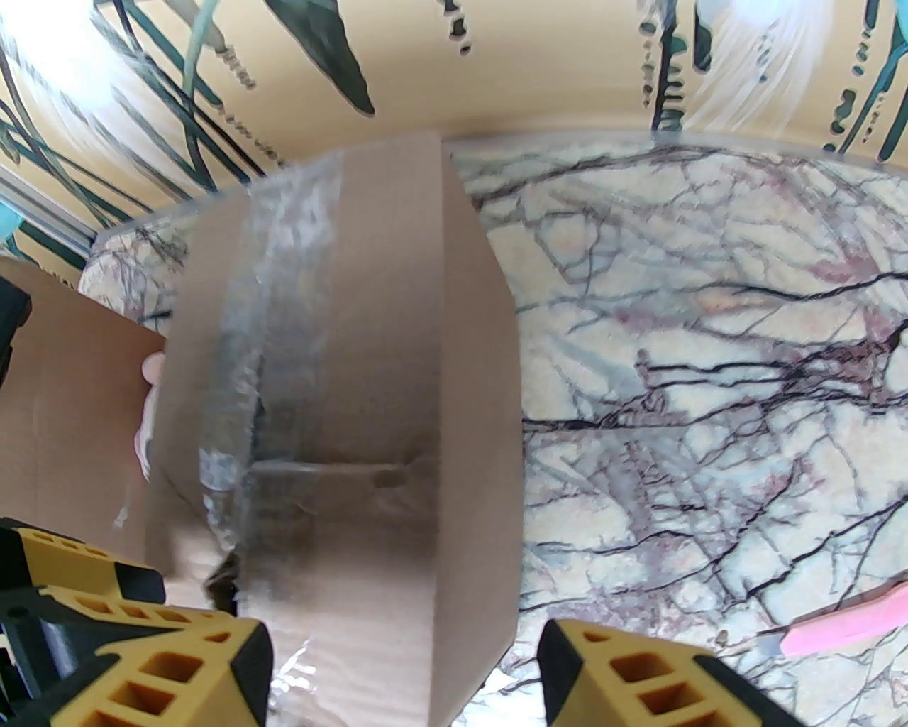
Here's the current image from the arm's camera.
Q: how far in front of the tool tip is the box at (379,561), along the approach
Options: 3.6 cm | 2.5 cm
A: 3.6 cm
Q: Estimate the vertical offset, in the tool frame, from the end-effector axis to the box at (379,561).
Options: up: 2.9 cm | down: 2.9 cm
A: down: 2.9 cm
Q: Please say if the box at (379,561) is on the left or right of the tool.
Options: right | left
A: left
